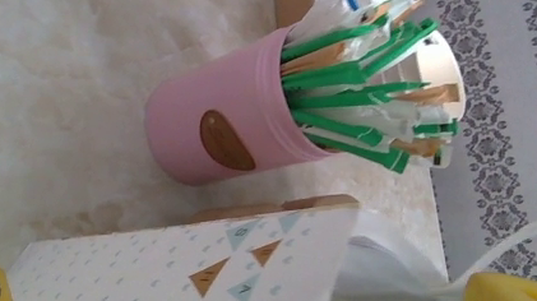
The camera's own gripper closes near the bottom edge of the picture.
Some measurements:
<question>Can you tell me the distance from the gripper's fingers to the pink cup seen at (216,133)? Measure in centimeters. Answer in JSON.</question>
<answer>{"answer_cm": 28.8}</answer>
